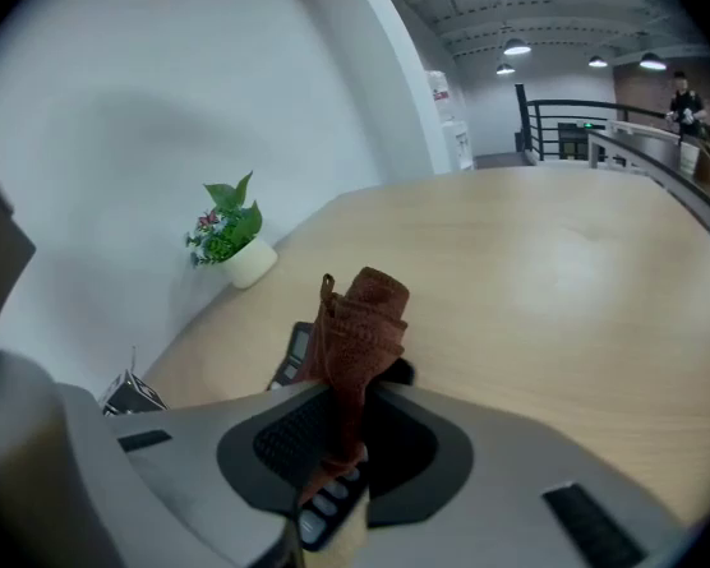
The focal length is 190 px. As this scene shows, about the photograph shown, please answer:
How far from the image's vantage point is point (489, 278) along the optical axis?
185 millimetres

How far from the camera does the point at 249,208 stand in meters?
0.377

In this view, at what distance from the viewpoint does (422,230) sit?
305 millimetres

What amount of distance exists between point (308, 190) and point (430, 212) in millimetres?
484

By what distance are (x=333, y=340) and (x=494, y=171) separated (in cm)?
55.5

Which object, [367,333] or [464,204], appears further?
[464,204]

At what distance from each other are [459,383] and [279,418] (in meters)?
0.130

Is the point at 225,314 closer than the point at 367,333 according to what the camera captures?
No

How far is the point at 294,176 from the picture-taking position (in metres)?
0.594

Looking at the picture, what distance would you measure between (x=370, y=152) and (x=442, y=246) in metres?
0.911

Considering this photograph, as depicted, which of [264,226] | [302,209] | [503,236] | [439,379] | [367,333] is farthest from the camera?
[302,209]

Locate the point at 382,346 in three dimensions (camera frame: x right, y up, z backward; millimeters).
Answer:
(14, -32, -96)

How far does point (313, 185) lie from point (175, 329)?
63.9 centimetres

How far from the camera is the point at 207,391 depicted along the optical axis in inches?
8.37

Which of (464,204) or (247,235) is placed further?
(247,235)

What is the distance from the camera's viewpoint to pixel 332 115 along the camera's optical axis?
66.8 cm

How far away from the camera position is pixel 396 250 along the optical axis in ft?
0.950

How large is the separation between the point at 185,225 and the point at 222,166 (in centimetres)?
19.1

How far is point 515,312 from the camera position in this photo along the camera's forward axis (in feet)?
0.485

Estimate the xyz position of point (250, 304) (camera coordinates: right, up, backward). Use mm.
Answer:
(-199, -40, -341)

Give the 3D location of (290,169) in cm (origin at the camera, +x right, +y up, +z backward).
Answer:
(-21.9, 39.1, -57.7)

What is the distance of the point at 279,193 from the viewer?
562 mm

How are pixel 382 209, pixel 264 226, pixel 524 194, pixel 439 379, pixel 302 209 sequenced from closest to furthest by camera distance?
pixel 439 379 → pixel 524 194 → pixel 382 209 → pixel 264 226 → pixel 302 209
